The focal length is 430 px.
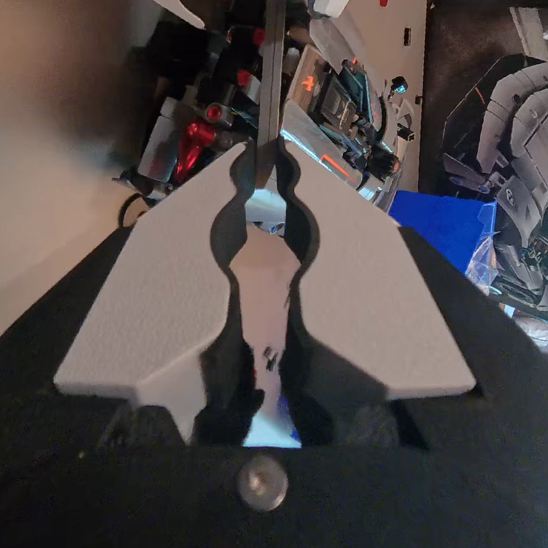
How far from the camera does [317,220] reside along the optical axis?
0.096 metres

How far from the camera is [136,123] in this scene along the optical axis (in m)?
0.185

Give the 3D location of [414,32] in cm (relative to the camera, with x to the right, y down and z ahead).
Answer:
(13.8, -23.9, 37.8)

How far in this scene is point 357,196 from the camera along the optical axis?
10.4 centimetres

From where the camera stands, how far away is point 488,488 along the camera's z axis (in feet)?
0.184

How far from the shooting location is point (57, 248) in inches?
7.20

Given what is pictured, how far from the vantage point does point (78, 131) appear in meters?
0.166

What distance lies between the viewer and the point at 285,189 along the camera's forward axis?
0.126m

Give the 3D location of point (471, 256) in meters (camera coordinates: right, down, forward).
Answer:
(0.188, -0.025, 0.415)

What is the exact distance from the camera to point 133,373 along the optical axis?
6.9cm

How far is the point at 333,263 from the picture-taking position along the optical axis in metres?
0.087
